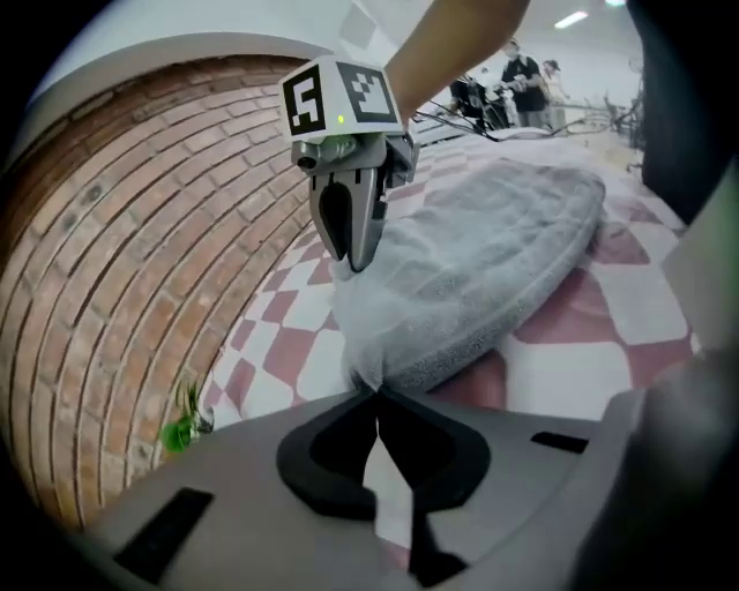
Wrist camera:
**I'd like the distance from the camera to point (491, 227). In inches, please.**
5.9 inches

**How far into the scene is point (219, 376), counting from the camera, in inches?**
9.7 inches

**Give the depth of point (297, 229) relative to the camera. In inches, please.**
19.9 inches

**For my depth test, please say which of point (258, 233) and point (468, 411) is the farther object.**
point (258, 233)

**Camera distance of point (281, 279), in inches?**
13.6 inches

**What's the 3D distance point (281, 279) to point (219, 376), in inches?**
9.1 inches

